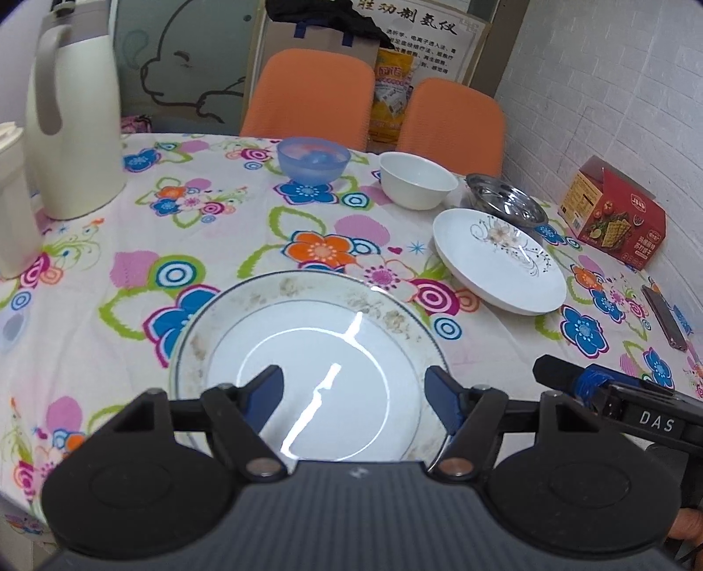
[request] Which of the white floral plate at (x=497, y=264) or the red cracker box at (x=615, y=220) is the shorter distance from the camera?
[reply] The white floral plate
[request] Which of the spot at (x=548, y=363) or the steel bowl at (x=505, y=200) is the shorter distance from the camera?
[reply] The spot at (x=548, y=363)
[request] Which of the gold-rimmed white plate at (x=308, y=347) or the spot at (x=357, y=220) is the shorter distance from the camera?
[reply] The gold-rimmed white plate at (x=308, y=347)
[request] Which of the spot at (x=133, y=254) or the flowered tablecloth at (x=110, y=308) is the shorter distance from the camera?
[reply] The flowered tablecloth at (x=110, y=308)
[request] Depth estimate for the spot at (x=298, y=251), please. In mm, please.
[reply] Approx. 313 mm
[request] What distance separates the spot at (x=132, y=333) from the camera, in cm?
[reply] Approx. 20.3 cm
